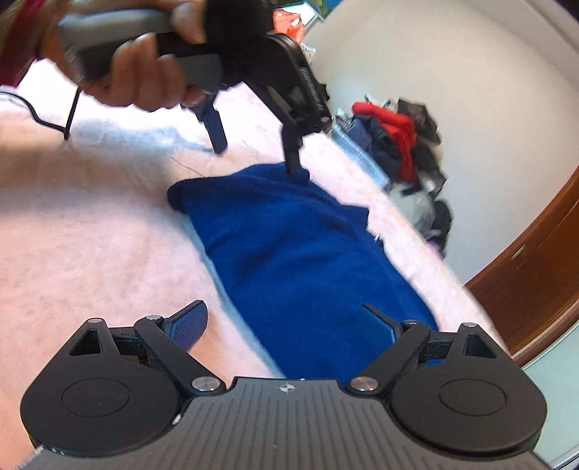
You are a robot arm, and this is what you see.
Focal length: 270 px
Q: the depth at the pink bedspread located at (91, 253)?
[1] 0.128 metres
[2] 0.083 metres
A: 1
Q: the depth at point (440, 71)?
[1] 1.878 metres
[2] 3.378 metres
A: 1
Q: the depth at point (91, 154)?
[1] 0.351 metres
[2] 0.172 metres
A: 2
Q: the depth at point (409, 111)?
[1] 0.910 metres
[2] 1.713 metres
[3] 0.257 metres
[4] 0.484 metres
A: 2
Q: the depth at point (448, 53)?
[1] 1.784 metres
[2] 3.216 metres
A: 1
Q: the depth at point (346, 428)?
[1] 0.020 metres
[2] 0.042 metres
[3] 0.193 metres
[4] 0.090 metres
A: 2
